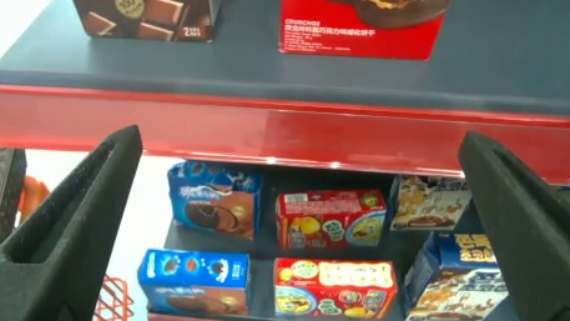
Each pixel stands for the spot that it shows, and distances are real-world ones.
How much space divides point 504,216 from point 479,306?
1.562ft

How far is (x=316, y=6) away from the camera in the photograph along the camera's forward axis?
0.23 metres

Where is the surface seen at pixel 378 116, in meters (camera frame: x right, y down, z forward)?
(0.054, -0.025, 0.240)

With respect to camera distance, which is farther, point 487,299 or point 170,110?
point 487,299

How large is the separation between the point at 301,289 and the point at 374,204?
159 millimetres

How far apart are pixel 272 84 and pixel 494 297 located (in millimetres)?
416

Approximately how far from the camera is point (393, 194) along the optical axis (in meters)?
0.59

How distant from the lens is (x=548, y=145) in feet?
0.81

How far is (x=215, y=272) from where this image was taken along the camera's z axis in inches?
19.64

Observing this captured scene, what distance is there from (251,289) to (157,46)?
38.3 cm

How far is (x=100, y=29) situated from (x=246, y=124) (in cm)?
11.8

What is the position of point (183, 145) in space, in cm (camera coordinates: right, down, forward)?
(-6.4, -0.9, 25.4)

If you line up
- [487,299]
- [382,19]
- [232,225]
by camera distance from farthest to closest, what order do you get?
[232,225] → [487,299] → [382,19]

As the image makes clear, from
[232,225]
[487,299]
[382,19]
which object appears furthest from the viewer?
[232,225]

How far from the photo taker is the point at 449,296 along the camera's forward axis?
49.3 cm

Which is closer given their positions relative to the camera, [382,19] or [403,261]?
[382,19]

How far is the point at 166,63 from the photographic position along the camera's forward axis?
250 millimetres

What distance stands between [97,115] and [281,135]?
113mm

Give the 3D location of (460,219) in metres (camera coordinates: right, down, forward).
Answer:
(0.265, 0.089, 0.625)

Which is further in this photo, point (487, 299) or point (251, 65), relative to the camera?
point (487, 299)

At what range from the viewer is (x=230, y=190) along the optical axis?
22.22 inches

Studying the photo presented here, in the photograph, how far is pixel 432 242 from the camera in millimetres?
471

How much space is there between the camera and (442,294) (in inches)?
19.24
